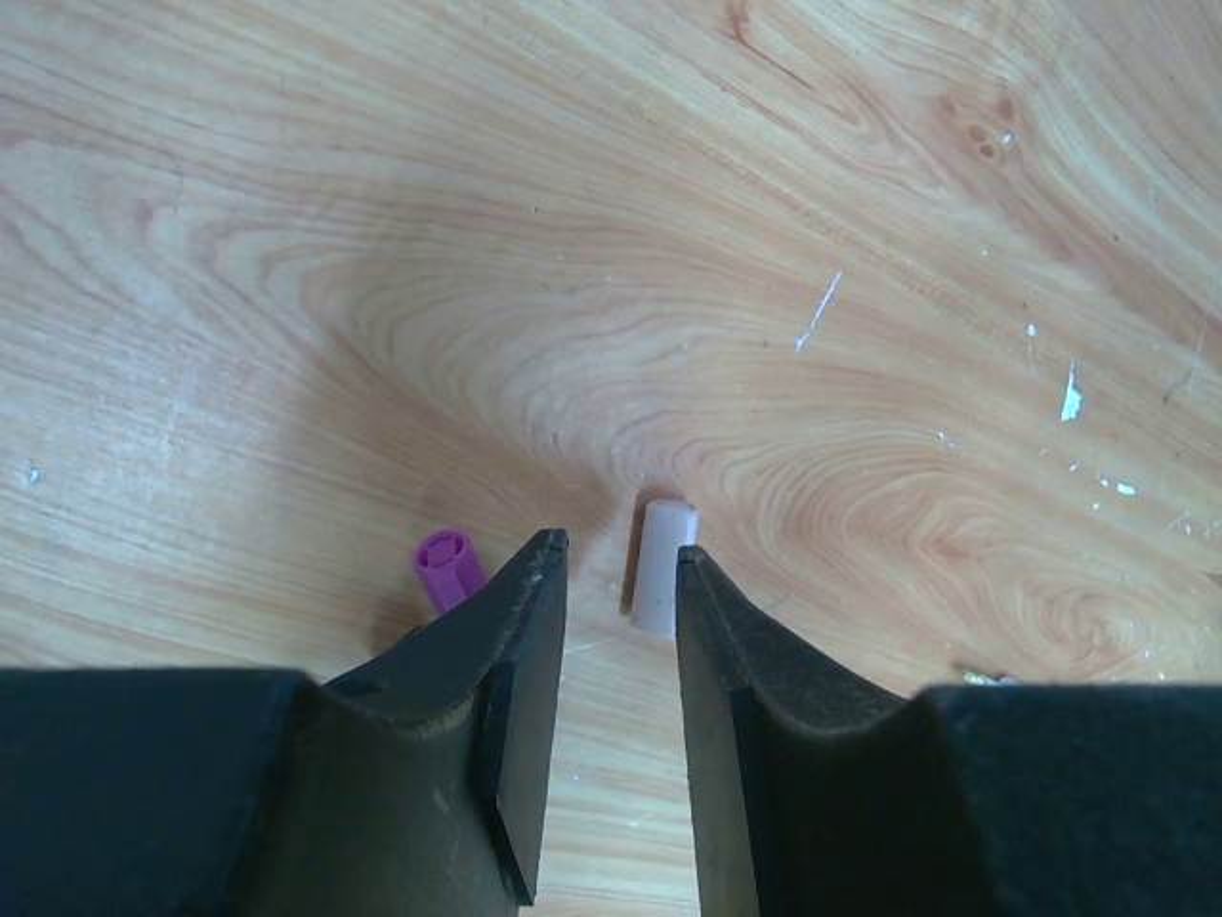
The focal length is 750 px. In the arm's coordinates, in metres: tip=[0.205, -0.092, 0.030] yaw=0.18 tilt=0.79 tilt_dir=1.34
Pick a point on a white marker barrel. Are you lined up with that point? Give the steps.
White marker barrel: at (673, 520)
Spot straight below the gripper: (583, 530)
Error right in the image ≈ 0.020 m
Error up in the image ≈ 0.003 m
Image right, in the arm's axes = (cos(yaw), sin(yaw)) = (cos(0.18), sin(0.18)) = (0.984, 0.179)
Image up, in the arm's axes = (-sin(yaw), cos(yaw)) = (-0.179, 0.984)
Move = error right × image right + error up × image up = 0.020 × (0.984, 0.179) + 0.003 × (-0.179, 0.984) = (0.019, 0.007) m
Goal = tip + move = (0.205, -0.092) + (0.019, 0.007) = (0.224, -0.085) m
Distance to move = √(0.019² + 0.007²) = 0.02025 m
Lined up (within 0.02 m)? 0.02025 ≥ 0.02, so no
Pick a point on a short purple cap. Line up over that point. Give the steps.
Short purple cap: at (447, 568)
Spot straight below the gripper: (583, 530)
Error right in the image ≈ -0.032 m
Error up in the image ≈ -0.002 m
Image right, in the arm's axes = (cos(yaw), sin(yaw)) = (cos(0.18), sin(0.18)) = (0.984, 0.179)
Image up, in the arm's axes = (-sin(yaw), cos(yaw)) = (-0.179, 0.984)
Move = error right × image right + error up × image up = -0.032 × (0.984, 0.179) + (-0.002) × (-0.179, 0.984) = (-0.031, -0.008) m
Goal = tip + move = (0.205, -0.092) + (-0.031, -0.008) = (0.174, -0.100) m
Distance to move = √((-0.031)² + (-0.008)²) = 0.032 m
Lined up already (within 0.02 m)? 0.032 ≥ 0.02, so no
